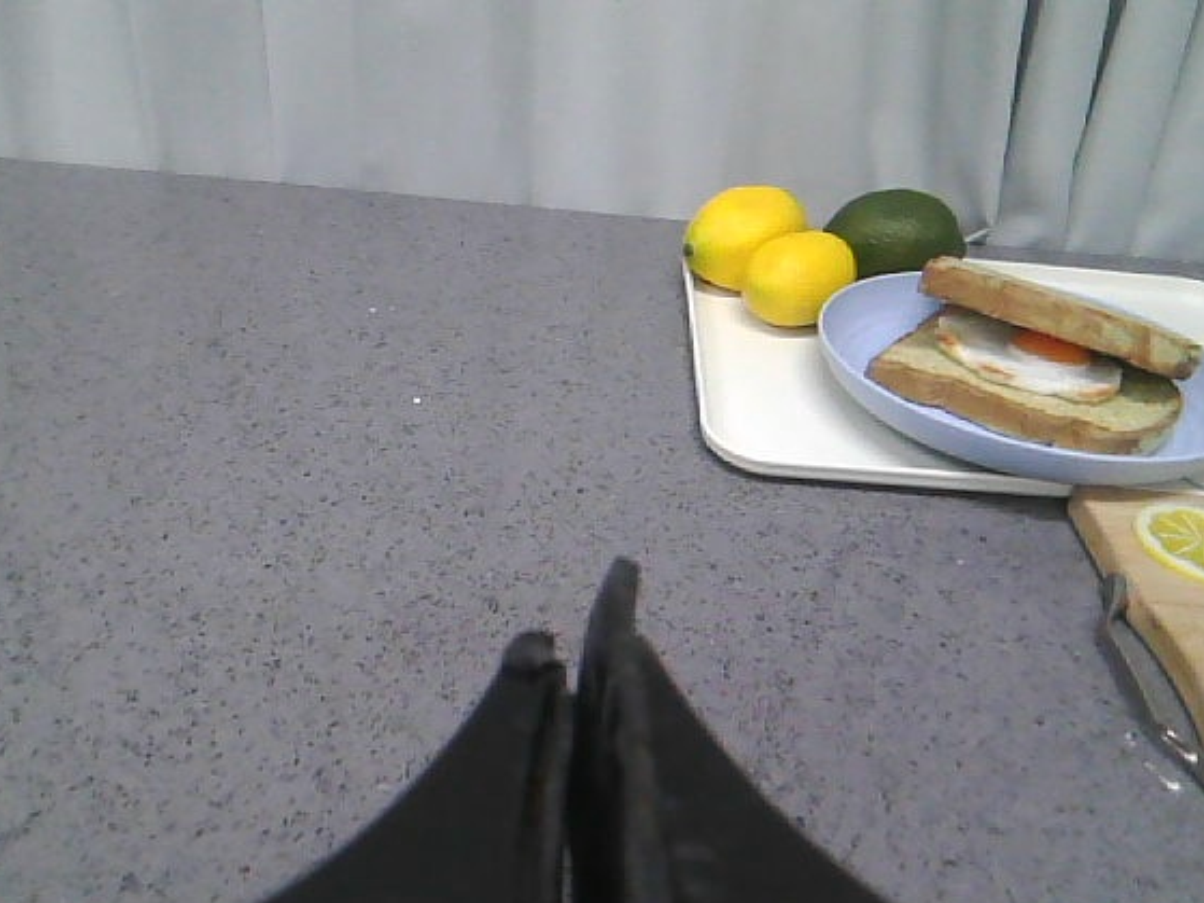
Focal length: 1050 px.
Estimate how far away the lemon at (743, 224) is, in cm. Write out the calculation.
True size ≈ 7.8 cm
Endpoints: (693, 272), (783, 188)
Size in pixels = √((783 - 693)² + (272 - 188)²) = 123 px
Depth = focal length × true size / size in pixels = 1050 × 7.8 / 123 = 66.6 cm
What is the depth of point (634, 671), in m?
0.106
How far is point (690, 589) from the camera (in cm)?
45.1
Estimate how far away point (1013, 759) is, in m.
0.389
